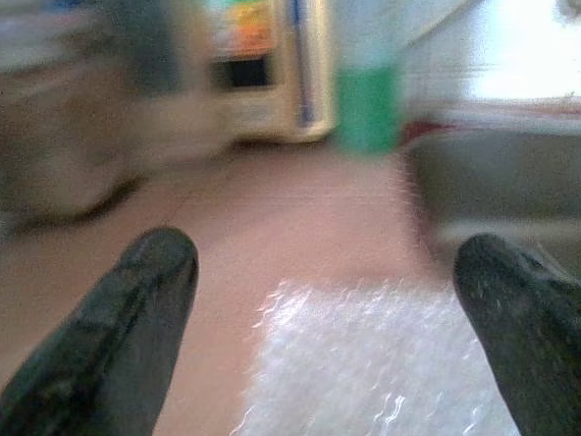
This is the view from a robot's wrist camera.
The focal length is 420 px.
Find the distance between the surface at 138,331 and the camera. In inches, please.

2.6 inches

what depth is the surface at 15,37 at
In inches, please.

10.7 inches

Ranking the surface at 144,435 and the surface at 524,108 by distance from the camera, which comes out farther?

the surface at 524,108

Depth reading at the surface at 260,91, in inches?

15.2 inches

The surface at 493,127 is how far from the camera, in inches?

18.4 inches

